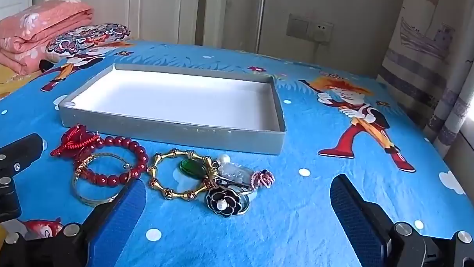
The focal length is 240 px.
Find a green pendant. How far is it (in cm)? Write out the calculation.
Location: (190, 167)
Opposite edges: (178, 163), (206, 173)
Span in pixels = sqrt((206 - 178)^2 + (173 - 163)^2) = 30 px
True span: about 3.0 cm
Distance = focal length * true span / span in pixels = 240 * 3.0 / 30 = 24.0 cm
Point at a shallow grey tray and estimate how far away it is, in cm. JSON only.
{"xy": [212, 109], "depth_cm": 34.8}
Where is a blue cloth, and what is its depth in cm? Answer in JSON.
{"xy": [286, 256], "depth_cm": 16.5}
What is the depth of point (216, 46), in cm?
96.6
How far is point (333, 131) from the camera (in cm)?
34.0
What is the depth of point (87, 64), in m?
0.471
